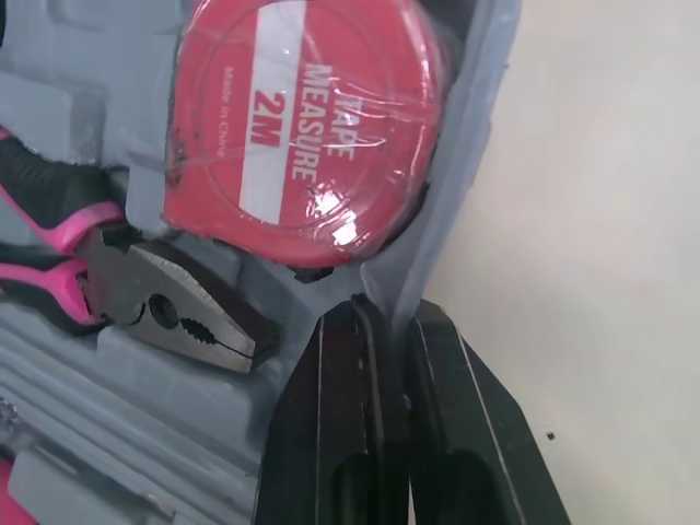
### Tell me the distance from the viewpoint to the spot at 510,467. I need it in cm.
5.6 cm.

### Tell me which of the spot at 298,158 and the spot at 54,167 sits nearer to the lens.
The spot at 298,158.

### Distance of the spot at 41,182 from the lens, in cm?
12.0 cm.

### In this photo, does the spot at 505,356 lie less than 5.2 cm from the point the shot was taken from?
Nope.

